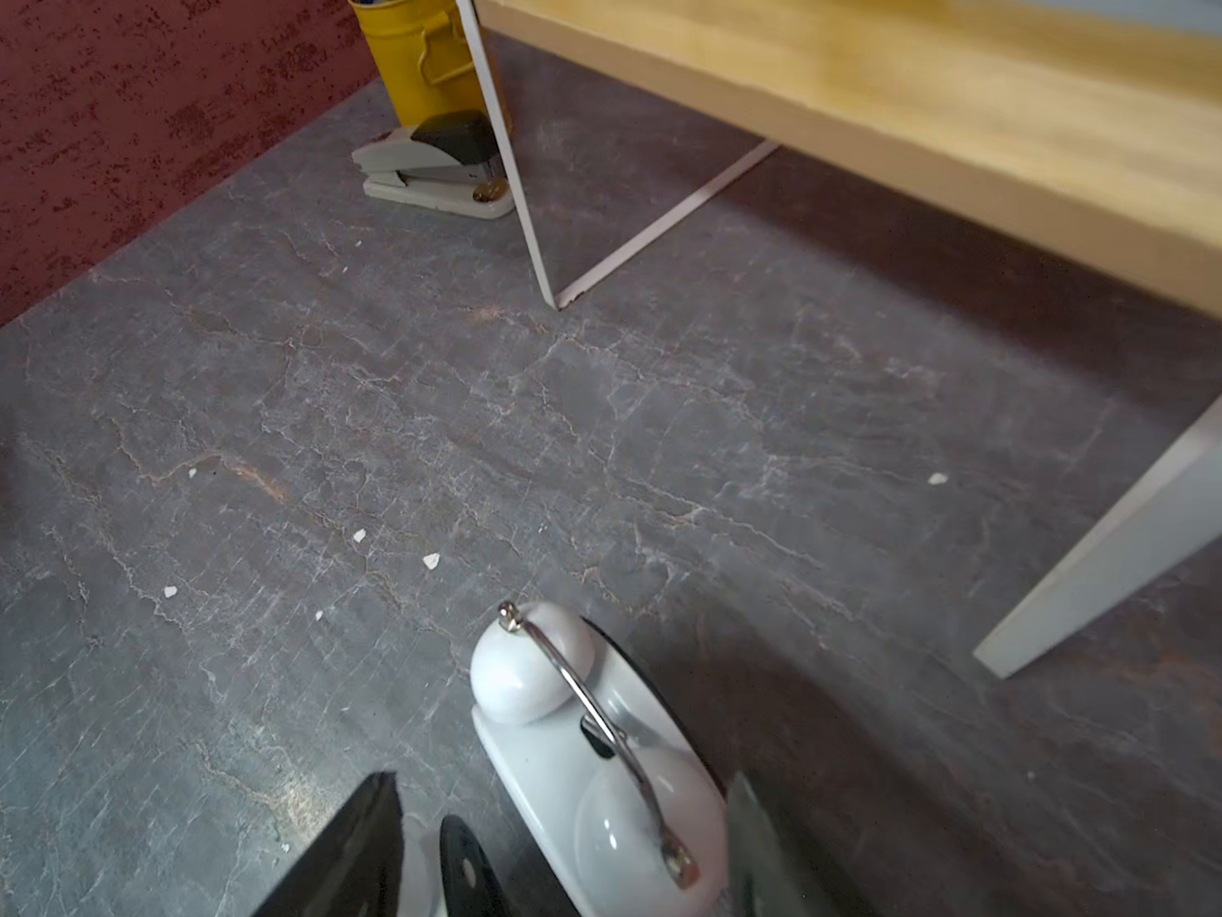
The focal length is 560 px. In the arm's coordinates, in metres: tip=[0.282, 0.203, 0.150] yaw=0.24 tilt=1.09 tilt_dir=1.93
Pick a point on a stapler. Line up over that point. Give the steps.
Stapler: at (435, 163)
Going straight down, the gripper lands at: (596, 831)
Gap right in the image ~ -0.117 m
Gap up in the image ~ 0.416 m
Image right, in the arm's axes = (cos(yaw), sin(yaw)) = (cos(0.24), sin(0.24)) = (0.971, 0.238)
Image up, in the arm's axes = (-sin(yaw), cos(yaw)) = (-0.238, 0.971)
Move = gap right * image right + gap up * image up = -0.117 * (0.971, 0.238) + 0.416 * (-0.238, 0.971) = (-0.213, 0.376) m
Goal = tip + move = (0.282, 0.203) + (-0.213, 0.376) = (0.069, 0.579) m
Distance to move = sqrt((-0.213)**2 + 0.376**2) = 0.432 m
Lined up already (within 0.02 m)? 0.432 >= 0.02, so no
